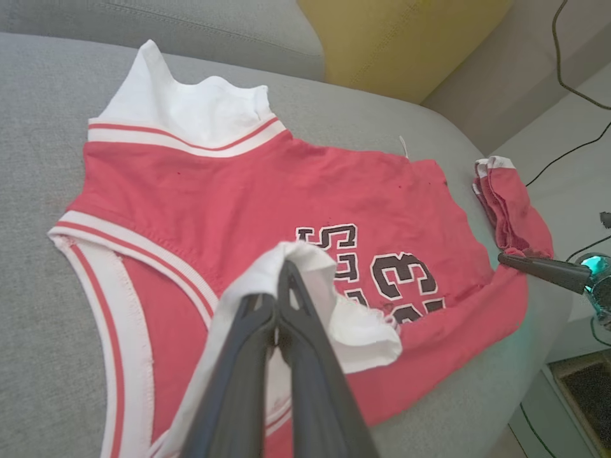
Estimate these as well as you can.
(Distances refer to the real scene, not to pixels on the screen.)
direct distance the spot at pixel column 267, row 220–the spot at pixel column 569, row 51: 812 mm.
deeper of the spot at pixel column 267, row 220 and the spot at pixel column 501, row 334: The spot at pixel column 501, row 334.
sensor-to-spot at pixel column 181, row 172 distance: 210 mm.
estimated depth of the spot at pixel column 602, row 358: 720 mm.
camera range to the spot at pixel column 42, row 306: 137 mm.
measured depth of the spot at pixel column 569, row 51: 682 mm.
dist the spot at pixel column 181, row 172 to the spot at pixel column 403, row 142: 364 mm.
